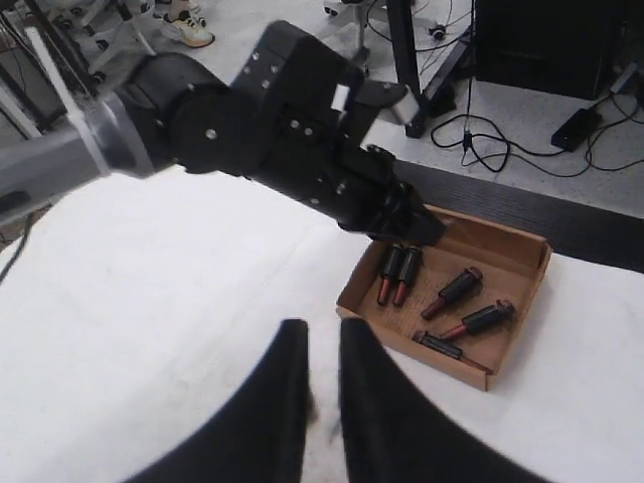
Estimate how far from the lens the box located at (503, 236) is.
About 0.504 metres.
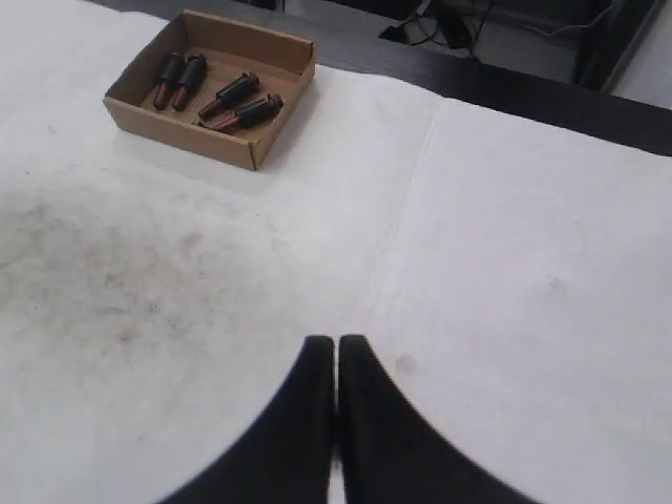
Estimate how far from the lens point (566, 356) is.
About 0.390 metres.
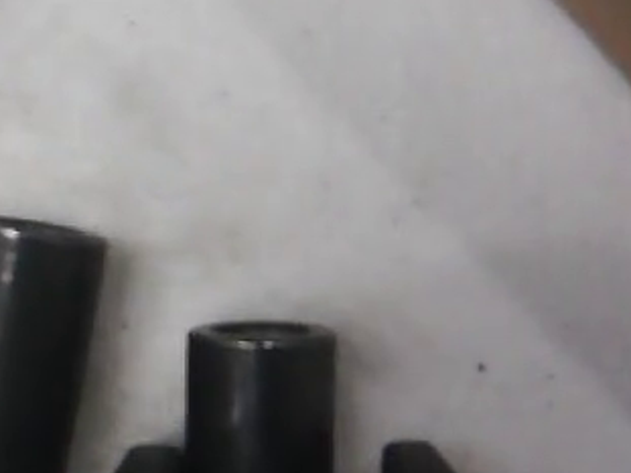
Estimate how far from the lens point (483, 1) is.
About 0.127 metres.
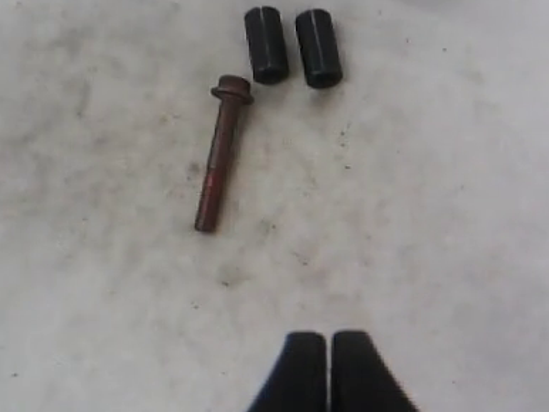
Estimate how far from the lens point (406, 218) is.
About 0.307 metres.
